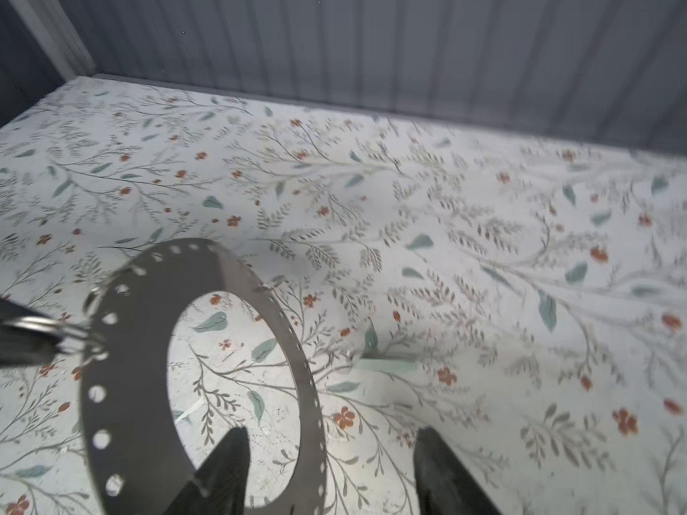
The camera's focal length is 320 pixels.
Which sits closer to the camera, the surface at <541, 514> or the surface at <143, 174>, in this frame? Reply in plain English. That would be the surface at <541, 514>.
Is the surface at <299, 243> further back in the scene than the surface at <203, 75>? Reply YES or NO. NO
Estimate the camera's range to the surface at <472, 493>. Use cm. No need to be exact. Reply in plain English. The depth is 7 centimeters.
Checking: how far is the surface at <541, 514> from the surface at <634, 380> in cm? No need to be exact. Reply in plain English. That's roughly 13 centimeters.
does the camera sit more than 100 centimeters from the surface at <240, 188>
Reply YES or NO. NO
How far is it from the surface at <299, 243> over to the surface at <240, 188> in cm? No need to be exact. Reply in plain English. About 12 centimeters.
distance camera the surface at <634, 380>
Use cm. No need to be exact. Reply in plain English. The depth is 26 centimeters.
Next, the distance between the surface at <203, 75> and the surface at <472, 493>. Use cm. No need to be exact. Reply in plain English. It comes to 70 centimeters.
